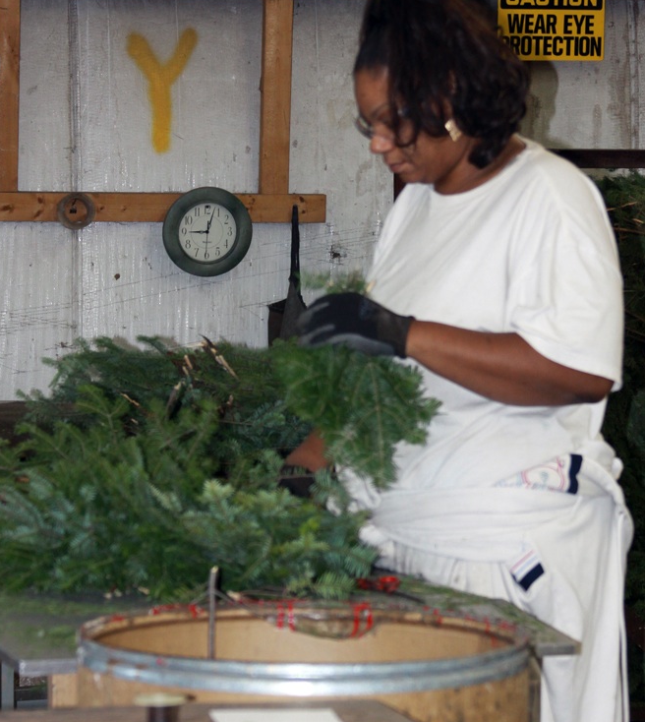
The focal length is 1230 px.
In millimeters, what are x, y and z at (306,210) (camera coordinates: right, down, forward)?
(-83, -769, 6321)

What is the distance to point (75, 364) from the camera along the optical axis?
12.0ft

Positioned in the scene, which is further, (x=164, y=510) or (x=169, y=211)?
(x=169, y=211)

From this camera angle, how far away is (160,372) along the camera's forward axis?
3.57m

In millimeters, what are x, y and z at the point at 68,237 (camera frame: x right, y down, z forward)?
(-1280, -621, 6205)

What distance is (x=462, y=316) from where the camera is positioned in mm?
2132

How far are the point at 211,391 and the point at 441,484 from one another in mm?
1397

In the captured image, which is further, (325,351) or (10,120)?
(10,120)

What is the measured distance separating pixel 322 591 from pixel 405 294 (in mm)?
597

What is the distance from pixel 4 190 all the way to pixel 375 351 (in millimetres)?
4403

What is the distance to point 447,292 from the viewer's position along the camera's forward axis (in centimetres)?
216

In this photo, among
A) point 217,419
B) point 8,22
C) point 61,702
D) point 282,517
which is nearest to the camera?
point 61,702

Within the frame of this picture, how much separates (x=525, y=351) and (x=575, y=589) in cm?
45

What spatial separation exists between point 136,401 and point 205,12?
342cm

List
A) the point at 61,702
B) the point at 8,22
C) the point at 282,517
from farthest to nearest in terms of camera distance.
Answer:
the point at 8,22 → the point at 282,517 → the point at 61,702

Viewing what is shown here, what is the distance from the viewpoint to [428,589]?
2.08m

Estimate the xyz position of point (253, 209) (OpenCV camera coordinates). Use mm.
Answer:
(-351, -770, 6246)

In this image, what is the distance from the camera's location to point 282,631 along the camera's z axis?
1797 mm

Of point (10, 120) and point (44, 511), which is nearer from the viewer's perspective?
point (44, 511)

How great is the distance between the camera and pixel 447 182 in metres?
2.29

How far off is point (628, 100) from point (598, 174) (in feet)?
1.52

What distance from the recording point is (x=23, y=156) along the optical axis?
6.17m

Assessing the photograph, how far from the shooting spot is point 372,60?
2124 mm
